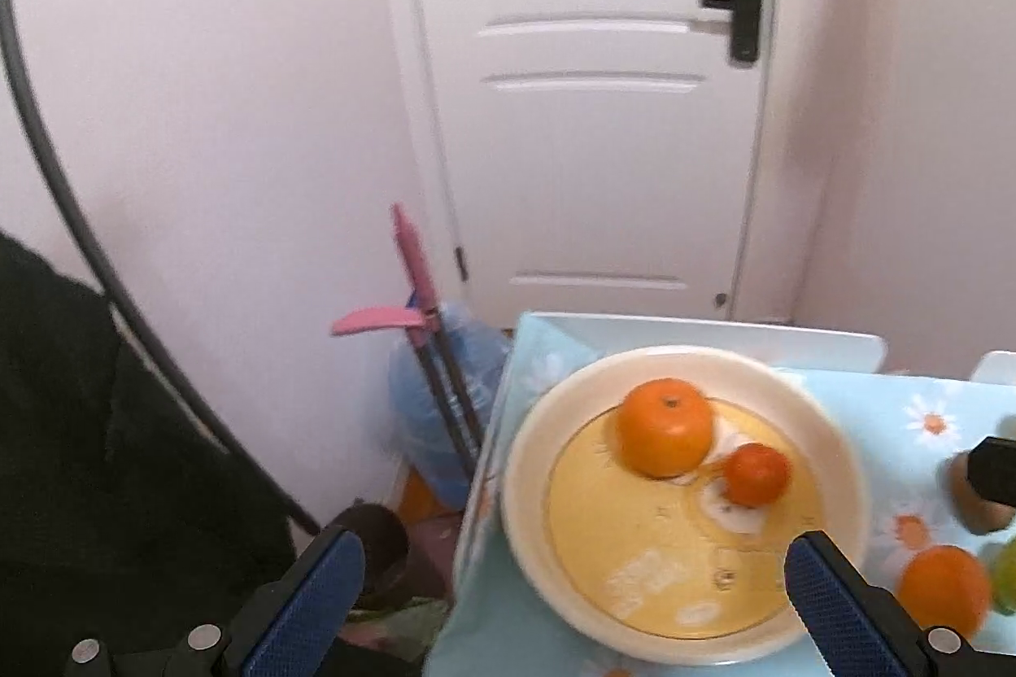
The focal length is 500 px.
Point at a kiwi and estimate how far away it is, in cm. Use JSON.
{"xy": [980, 516], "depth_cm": 23.4}
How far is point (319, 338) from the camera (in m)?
0.801
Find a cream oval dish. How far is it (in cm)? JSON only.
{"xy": [673, 574], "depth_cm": 24.7}
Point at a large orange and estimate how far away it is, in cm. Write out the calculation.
Position in the image: (664, 417)
Edge pixels: (664, 378), (664, 478)
Span in pixels = 478 - 378 = 100 px
Real span ≈ 5.5 cm
Depth = focal length * real span / span in pixels = 500 * 5.5 / 100 = 27.5 cm
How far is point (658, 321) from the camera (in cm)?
33.4
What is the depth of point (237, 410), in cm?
59.5
